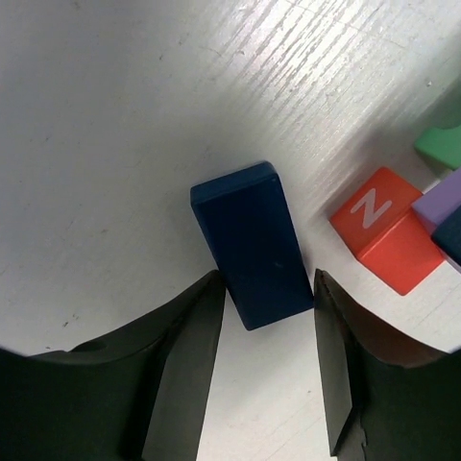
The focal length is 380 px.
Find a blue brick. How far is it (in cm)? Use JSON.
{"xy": [239, 206], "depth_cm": 12.2}
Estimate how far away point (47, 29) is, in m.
0.100
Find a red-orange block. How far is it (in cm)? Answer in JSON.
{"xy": [376, 223], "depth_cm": 12.4}
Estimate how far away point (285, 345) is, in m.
0.175
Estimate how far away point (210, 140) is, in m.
0.123
